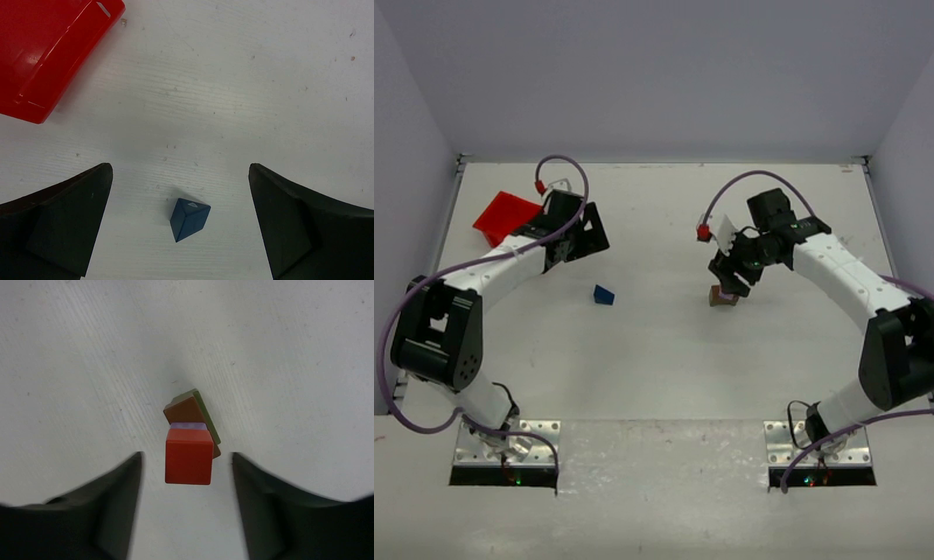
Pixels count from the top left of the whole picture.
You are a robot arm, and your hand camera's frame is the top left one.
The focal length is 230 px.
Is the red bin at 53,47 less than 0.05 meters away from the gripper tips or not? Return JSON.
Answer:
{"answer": false}
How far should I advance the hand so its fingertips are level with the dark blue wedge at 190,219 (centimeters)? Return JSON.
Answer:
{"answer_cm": 1.0}
